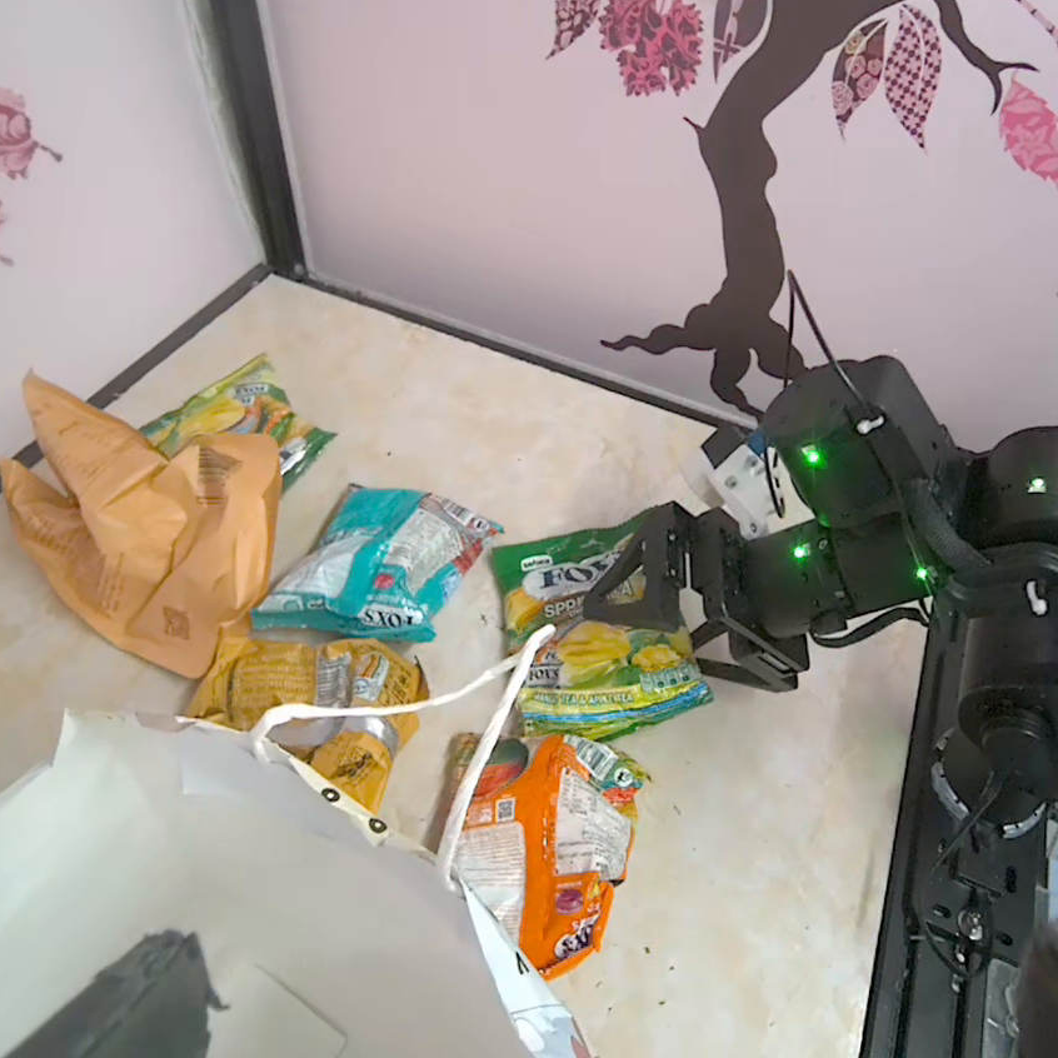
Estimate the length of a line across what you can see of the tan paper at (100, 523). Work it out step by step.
True size ≈ 19.3 cm
Opposite edges: (5, 498), (269, 567)
Size in pixels = √((269 - 5)² + (567 - 498)²) = 273 px
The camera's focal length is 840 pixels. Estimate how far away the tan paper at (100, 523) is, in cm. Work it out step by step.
Distance = focal length × true size / size in pixels = 840 × 19.3 / 273 = 59.4 cm
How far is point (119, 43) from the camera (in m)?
0.706
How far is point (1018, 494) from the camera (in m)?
0.369
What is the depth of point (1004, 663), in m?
0.444
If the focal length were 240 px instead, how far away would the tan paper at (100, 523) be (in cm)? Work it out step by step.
Distance = focal length × true size / size in pixels = 240 × 19.3 / 273 = 17.0 cm
